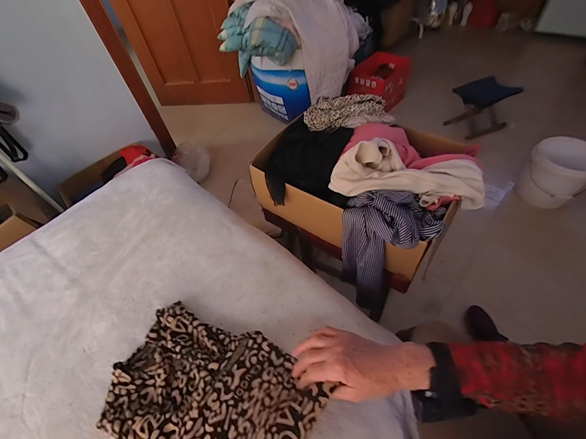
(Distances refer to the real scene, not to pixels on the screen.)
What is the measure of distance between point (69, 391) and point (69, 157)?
4.021ft

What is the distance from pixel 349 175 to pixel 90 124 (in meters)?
1.41

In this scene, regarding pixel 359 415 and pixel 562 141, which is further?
pixel 562 141

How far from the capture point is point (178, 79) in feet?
6.70

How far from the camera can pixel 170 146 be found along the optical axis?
166.9 centimetres

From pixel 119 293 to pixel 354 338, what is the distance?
510 millimetres

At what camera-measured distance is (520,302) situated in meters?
1.26

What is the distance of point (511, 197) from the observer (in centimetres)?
137.6

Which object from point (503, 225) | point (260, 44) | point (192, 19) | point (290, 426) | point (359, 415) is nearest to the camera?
point (290, 426)

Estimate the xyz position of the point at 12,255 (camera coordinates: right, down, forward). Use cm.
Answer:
(-69.8, 9.1, 70.3)

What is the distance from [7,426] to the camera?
0.48 meters

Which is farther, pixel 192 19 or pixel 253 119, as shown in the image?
pixel 253 119

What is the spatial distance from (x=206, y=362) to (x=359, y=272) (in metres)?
0.36

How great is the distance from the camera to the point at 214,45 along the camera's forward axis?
1857 mm

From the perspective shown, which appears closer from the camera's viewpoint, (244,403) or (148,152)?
(244,403)

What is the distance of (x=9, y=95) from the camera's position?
44.01 inches

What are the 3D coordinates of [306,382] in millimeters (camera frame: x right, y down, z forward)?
(19, 222, 385)

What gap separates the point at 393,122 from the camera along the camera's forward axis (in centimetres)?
72.9

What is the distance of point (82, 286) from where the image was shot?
0.63m

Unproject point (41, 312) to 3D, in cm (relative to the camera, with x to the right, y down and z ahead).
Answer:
(-52.8, 19.5, 59.3)

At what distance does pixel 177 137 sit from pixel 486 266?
2.05m

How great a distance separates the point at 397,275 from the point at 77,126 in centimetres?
154.2

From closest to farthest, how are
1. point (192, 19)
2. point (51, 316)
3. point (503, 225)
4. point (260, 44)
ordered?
point (51, 316)
point (503, 225)
point (260, 44)
point (192, 19)
